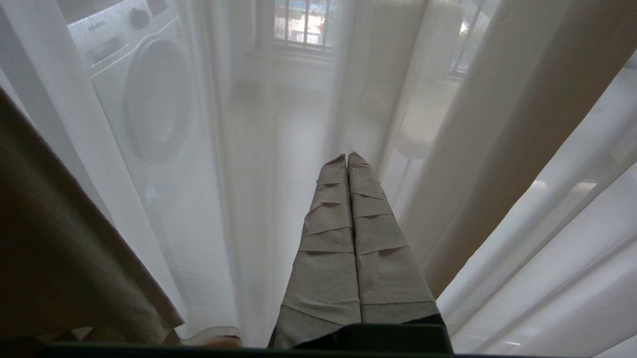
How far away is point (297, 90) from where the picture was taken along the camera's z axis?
0.387 metres

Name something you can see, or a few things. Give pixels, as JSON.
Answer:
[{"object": "washing machine", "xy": [144, 94]}]
